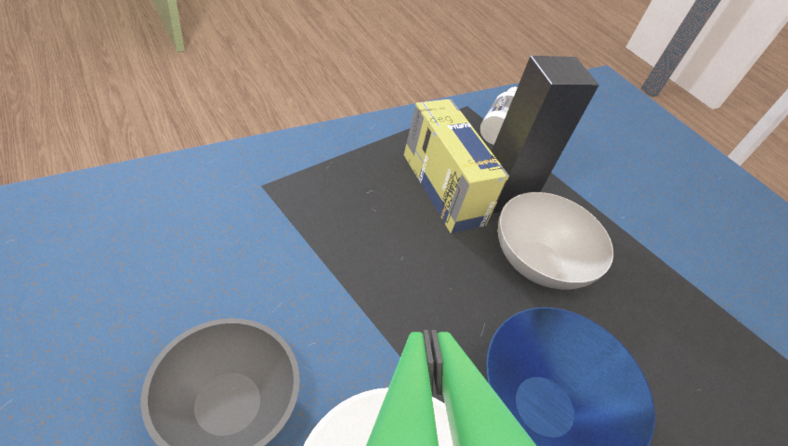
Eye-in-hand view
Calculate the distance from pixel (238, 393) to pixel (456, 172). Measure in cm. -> About 30.8 cm
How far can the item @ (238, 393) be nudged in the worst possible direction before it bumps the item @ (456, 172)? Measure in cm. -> About 24.2 cm
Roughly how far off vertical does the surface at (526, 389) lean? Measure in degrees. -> About 90 degrees
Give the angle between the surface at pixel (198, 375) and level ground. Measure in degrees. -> About 43 degrees
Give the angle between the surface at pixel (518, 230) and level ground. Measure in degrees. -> About 37 degrees
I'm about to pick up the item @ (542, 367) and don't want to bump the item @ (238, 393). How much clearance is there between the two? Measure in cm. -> About 15.2 cm
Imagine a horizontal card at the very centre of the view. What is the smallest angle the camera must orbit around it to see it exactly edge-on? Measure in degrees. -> About 48 degrees
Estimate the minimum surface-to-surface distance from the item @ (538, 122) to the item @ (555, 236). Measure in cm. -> About 1.4 cm
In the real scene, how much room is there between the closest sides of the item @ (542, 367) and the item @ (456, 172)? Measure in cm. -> About 14.0 cm
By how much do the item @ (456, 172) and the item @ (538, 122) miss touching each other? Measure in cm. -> About 1.8 cm
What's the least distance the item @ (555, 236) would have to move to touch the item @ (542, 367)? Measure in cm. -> About 4.0 cm
